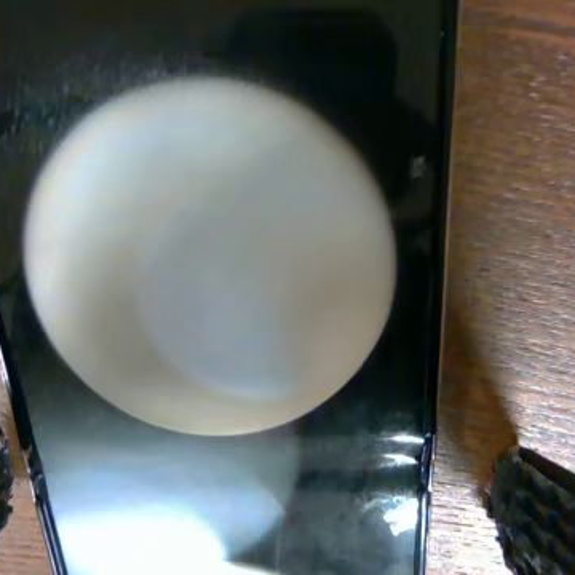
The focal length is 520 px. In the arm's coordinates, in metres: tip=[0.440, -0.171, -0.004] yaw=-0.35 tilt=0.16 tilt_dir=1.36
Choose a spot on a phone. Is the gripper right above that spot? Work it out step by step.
Phone: at (297, 497)
Going straight down, the gripper lands at: (255, 469)
Gap right in the image ≈ 0.008 m
Gap up in the image ≈ -0.007 m
Image right, in the arm's axes = (cos(yaw), sin(yaw)) = (cos(-0.35), sin(-0.35)) = (0.939, -0.343)
Image up, in the arm's axes = (-sin(yaw), cos(yaw)) = (0.343, 0.939)
Move = gap right × image right + gap up × image up = 0.008 × (0.939, -0.343) + (-0.007) × (0.343, 0.939) = (0.005, -0.009) m
New position = tip + move = (0.440, -0.171) + (0.005, -0.009) = (0.445, -0.180) m
Distance to move = √(0.005² + (-0.009)²) = 0.010 m
Lined up (within 0.02 m)? 0.010 < 0.02, so yes
